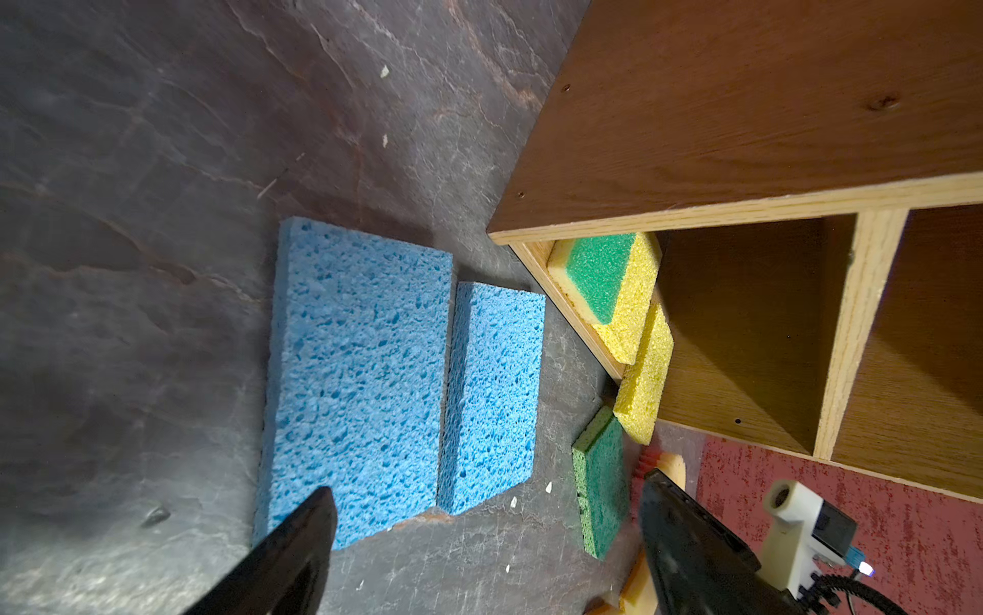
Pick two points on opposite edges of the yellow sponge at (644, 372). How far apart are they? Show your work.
Physical size ≈ 12.9 cm
Edges: (629, 435), (661, 305)
Size in the image = sqrt((661 - 629)^2 + (435 - 305)^2) = 134 px
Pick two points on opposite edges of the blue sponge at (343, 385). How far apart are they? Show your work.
Physical size ≈ 7.6 cm
Edges: (267, 379), (441, 393)
Size in the image = sqrt((441 - 267)^2 + (393 - 379)^2) = 175 px
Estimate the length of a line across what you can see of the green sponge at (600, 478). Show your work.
Physical size ≈ 12.8 cm
Edges: (594, 416), (607, 551)
Size in the image = sqrt((607 - 594)^2 + (551 - 416)^2) = 136 px
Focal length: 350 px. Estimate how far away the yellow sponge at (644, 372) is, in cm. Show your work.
Depth = focal length * physical size / size in the image = 350 * 12.9 / 134 = 33.7 cm
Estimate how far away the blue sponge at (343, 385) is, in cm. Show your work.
Depth = focal length * physical size / size in the image = 350 * 7.6 / 175 = 15.2 cm
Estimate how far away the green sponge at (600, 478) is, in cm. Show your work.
Depth = focal length * physical size / size in the image = 350 * 12.8 / 136 = 32.9 cm
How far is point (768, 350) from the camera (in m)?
0.366
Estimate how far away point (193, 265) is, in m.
0.114
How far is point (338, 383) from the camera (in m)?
0.136
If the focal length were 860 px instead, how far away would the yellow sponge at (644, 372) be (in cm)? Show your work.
Depth = focal length * physical size / size in the image = 860 * 12.9 / 134 = 82.8 cm
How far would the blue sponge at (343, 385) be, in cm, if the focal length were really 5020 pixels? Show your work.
Depth = focal length * physical size / size in the image = 5020 * 7.6 / 175 = 218.0 cm
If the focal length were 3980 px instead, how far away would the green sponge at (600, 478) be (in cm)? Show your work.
Depth = focal length * physical size / size in the image = 3980 * 12.8 / 136 = 374.6 cm
